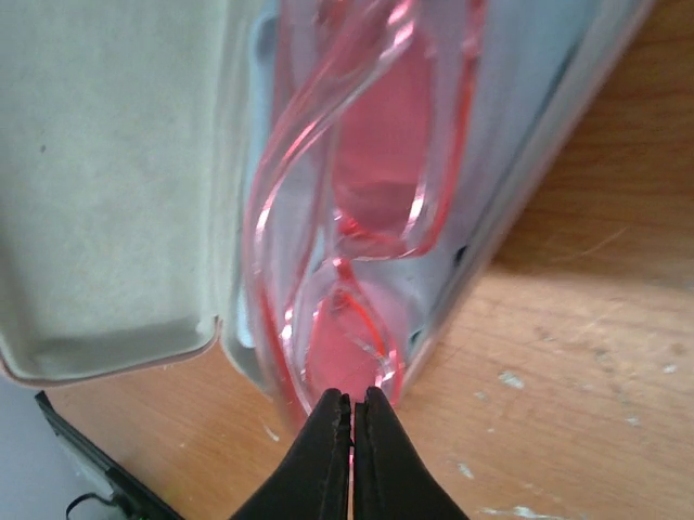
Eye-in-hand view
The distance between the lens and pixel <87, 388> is 40.5cm.
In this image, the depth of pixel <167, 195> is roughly 12.6cm.
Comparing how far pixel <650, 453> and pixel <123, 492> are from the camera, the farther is pixel <123, 492>.
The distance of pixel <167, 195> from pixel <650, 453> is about 14.4cm.
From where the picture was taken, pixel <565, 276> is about 9.4cm away.
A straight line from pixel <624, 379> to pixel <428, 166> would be 6.6cm long.
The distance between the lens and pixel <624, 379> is 9.6cm.
